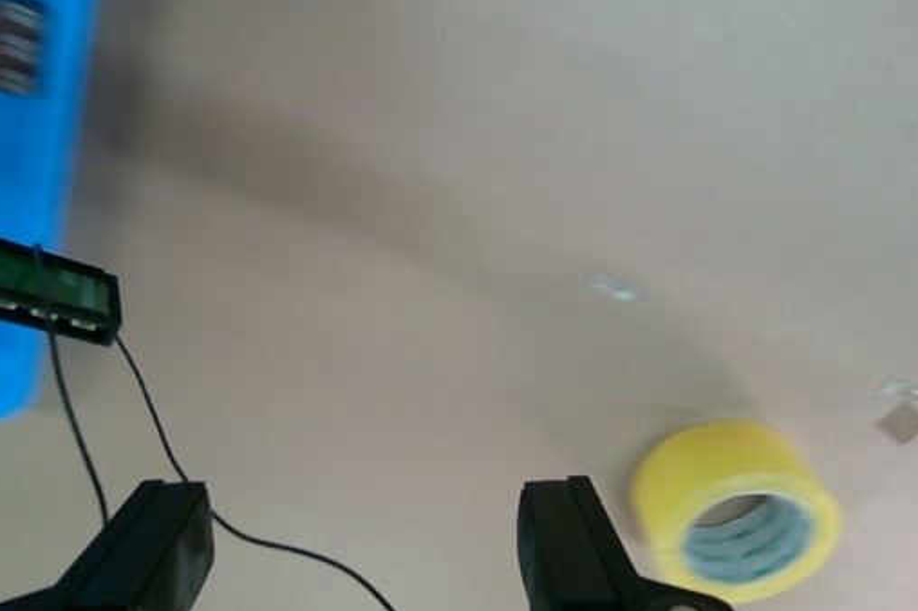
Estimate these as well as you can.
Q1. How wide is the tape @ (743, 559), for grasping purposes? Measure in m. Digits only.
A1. 0.104

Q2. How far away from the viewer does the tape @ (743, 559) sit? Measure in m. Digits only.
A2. 0.442

